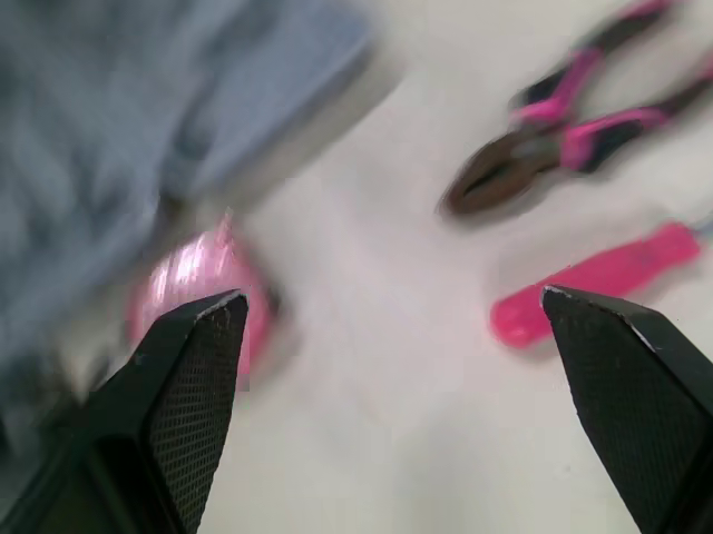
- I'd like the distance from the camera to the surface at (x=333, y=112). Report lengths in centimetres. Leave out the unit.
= 21
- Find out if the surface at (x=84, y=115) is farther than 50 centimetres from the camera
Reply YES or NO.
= NO
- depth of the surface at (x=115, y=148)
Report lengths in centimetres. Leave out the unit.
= 20
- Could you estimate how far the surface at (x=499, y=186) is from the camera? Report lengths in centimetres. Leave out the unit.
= 19
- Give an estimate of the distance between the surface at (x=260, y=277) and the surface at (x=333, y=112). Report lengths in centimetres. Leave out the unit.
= 9
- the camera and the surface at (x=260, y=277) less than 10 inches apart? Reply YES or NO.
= YES
